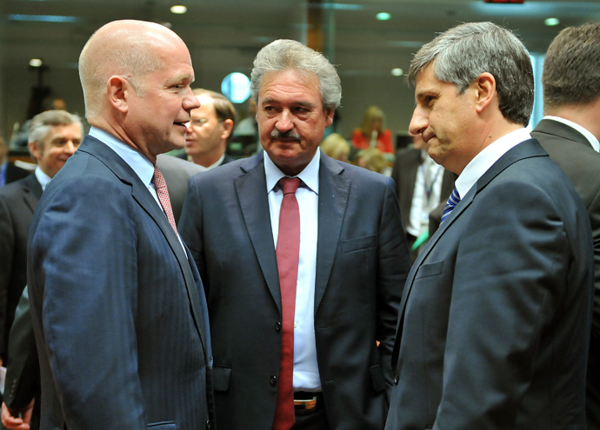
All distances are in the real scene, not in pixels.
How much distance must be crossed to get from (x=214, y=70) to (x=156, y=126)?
255 inches

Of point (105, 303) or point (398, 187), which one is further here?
point (398, 187)

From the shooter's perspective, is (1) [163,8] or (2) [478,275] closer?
(2) [478,275]

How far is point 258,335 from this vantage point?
2.21m

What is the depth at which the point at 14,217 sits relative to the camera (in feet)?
11.4

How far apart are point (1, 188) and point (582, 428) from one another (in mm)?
3198

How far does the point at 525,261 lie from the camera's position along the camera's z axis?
134 cm

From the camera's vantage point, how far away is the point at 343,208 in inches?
92.8

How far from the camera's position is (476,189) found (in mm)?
1566

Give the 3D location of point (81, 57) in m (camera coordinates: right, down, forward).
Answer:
(-0.59, -0.43, 1.79)

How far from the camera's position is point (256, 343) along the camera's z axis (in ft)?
7.27

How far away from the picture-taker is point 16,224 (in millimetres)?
3463

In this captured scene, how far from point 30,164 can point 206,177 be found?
537 centimetres

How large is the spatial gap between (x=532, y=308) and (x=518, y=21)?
24.9ft

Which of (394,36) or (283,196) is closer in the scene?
(283,196)

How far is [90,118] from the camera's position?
1.77 m

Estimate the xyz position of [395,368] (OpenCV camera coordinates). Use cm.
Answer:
(25, 41, 176)

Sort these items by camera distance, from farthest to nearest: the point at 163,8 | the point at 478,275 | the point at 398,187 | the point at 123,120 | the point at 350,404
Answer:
the point at 163,8, the point at 398,187, the point at 350,404, the point at 123,120, the point at 478,275

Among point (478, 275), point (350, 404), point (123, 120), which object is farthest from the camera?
point (350, 404)

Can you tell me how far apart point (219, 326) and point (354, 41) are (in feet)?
21.8

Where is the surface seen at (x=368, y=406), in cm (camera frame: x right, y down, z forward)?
(24, 67, 230)

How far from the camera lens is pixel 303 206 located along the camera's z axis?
2373 millimetres

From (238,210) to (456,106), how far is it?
94cm
